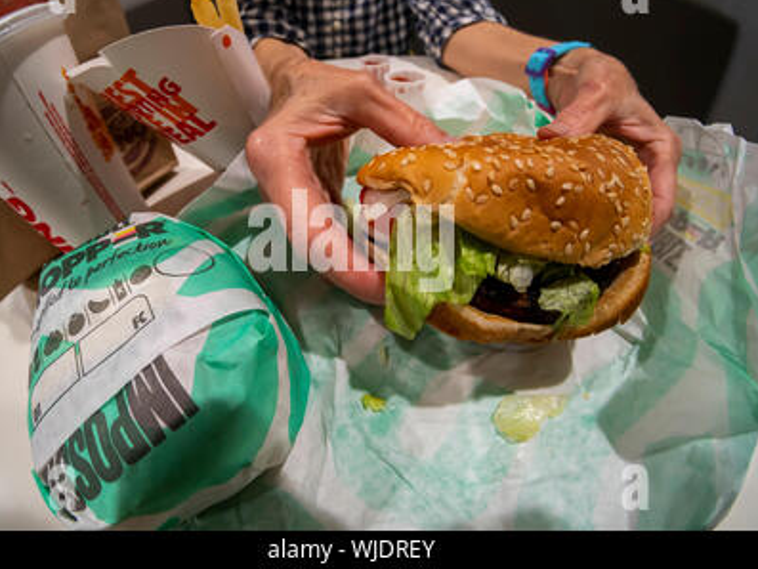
Query: how wide would u say the impossible burger packaging is
(in mm) A rough figure will do.
Result: 107
Query: How wide is the hamburger from the gripper's point of view, in mm? A rough figure will do.
Result: 115
Query: For the hamburger and the impossible burger packaging, whose distance to the camera is larger?
Result: hamburger
